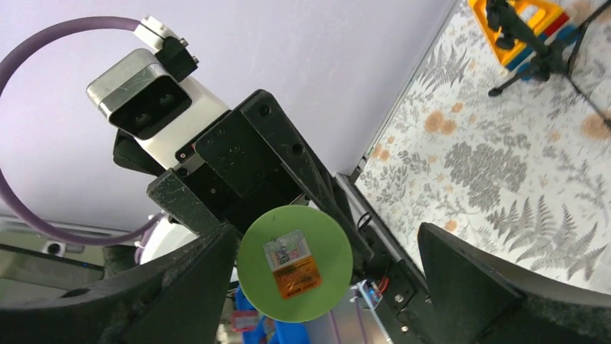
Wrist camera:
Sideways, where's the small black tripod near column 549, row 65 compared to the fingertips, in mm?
Probably 288 mm right.
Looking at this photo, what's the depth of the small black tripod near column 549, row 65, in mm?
Roughly 430 mm.
